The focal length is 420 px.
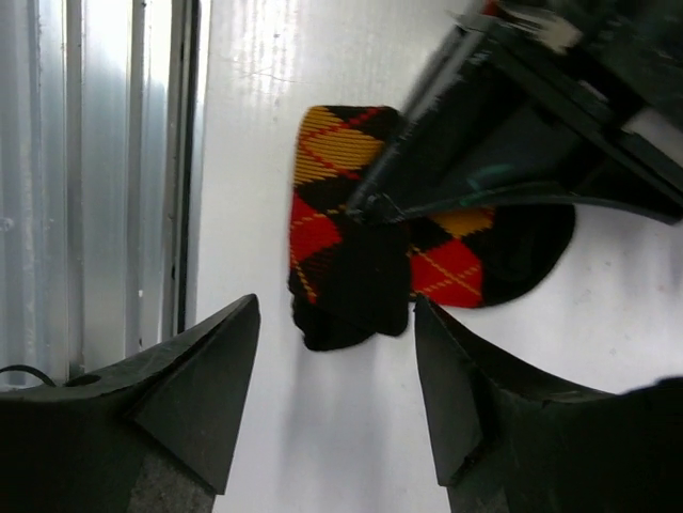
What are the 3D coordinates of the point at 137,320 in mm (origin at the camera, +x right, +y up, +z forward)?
(-109, -34, 213)

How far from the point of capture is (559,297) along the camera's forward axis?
211 mm

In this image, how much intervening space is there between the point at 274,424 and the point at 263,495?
0.146 feet

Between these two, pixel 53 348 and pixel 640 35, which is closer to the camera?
pixel 640 35

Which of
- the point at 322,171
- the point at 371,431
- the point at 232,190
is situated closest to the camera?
the point at 322,171

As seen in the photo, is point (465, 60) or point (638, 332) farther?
point (638, 332)

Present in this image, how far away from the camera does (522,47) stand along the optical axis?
0.123 metres

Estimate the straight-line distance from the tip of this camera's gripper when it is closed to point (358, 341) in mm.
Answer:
37

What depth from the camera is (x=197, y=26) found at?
19.1 cm

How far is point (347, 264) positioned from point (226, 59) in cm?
11.2

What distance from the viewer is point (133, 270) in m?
0.209

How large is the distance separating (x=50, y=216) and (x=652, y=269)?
0.300 m

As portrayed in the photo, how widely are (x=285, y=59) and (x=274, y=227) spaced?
3.09 inches

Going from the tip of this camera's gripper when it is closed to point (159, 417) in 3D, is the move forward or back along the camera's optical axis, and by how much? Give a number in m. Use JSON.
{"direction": "back", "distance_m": 0.074}

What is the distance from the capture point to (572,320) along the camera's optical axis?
0.213m

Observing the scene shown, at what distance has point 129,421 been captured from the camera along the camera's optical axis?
0.215 feet

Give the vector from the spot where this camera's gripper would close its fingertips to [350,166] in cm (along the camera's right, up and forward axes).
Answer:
(0.5, 5.5, 2.6)

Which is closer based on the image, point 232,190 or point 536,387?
point 536,387

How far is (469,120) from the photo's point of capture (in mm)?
148

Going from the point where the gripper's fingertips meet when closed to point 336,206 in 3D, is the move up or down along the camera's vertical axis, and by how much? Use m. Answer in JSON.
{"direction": "up", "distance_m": 0.038}

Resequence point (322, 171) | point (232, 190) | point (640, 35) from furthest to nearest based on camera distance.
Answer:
point (232, 190), point (322, 171), point (640, 35)

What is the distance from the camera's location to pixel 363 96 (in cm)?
19.6

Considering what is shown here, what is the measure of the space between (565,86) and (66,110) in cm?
21.0

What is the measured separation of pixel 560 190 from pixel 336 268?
91mm

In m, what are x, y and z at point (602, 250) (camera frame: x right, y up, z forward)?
(0.126, 0.002, 0.207)

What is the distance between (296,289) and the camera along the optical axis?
0.177 metres

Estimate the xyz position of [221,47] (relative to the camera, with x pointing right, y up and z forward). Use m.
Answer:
(-0.060, 0.096, 0.193)
